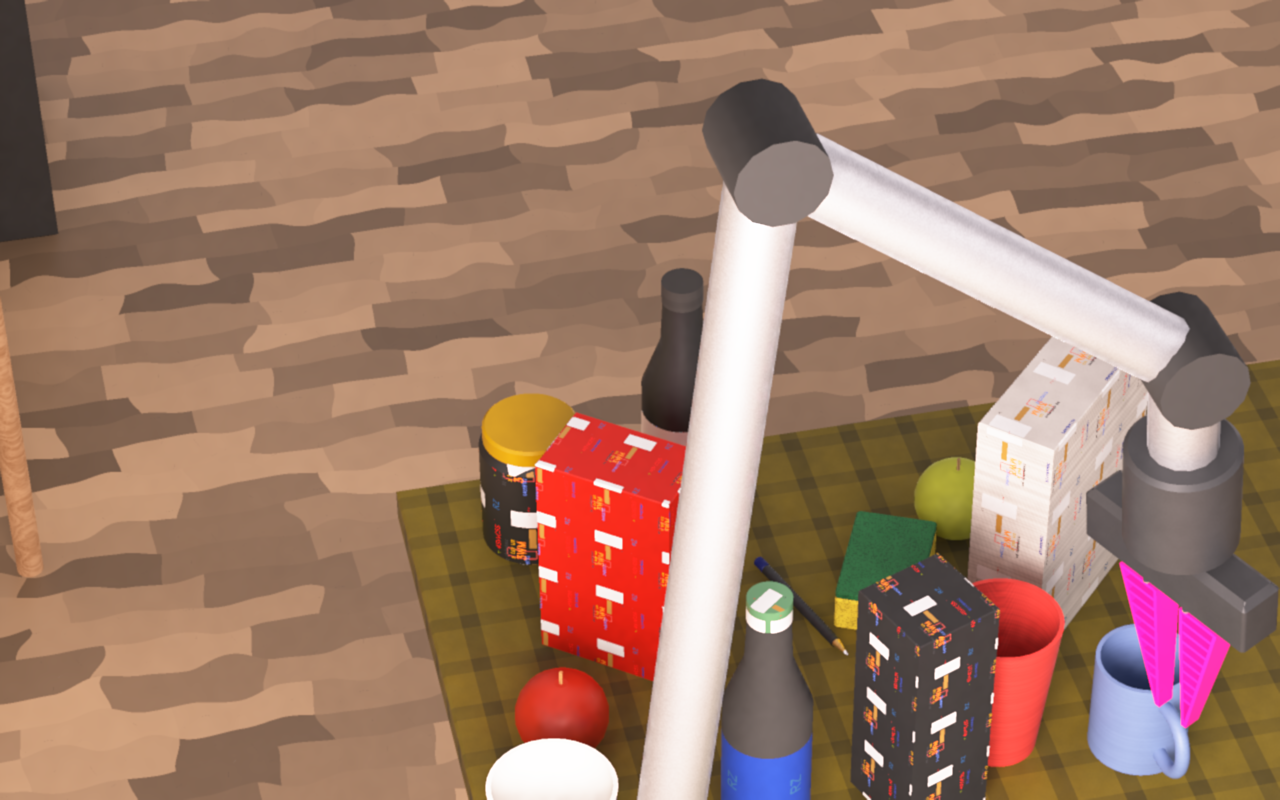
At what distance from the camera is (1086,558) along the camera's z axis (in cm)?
251.1

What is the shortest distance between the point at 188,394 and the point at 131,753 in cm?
56.9

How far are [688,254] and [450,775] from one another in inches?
35.15

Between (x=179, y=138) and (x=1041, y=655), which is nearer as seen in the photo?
(x=1041, y=655)

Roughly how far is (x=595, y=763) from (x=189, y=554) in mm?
1533

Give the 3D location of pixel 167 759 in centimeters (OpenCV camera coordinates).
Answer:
(-47.7, 36.3, 350.5)

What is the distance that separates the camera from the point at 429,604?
255.1 centimetres

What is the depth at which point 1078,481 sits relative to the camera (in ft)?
7.981

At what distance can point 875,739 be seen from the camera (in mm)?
2352

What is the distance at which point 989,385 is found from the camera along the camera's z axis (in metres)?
3.949

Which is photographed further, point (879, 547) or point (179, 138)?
point (179, 138)

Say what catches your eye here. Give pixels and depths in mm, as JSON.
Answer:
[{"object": "pen", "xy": [801, 606], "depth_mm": 2535}]

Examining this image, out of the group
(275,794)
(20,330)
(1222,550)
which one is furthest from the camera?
(20,330)

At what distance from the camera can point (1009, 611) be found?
94.89 inches

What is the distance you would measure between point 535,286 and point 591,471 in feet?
5.611

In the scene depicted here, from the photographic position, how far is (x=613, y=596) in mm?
2451

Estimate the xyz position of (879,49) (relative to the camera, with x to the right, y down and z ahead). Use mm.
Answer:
(308, -451, 4473)

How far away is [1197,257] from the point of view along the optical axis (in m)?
4.129
